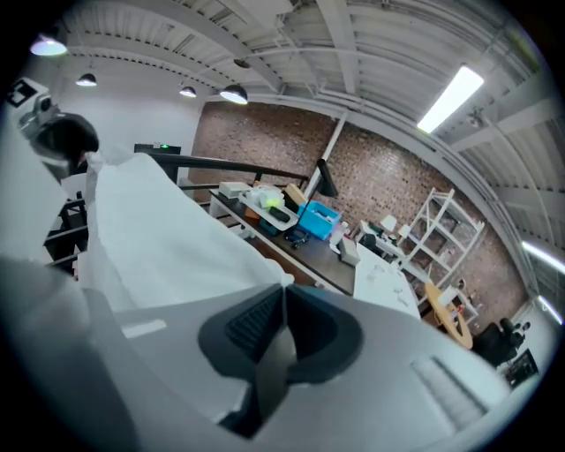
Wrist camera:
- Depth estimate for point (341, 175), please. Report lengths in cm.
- 245.5 cm
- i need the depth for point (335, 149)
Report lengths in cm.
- 240.8 cm
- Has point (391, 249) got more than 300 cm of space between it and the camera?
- Nope
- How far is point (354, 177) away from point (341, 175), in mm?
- 261 mm
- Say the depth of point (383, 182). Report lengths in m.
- 2.094 m
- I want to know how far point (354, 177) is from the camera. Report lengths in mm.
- 2340 mm
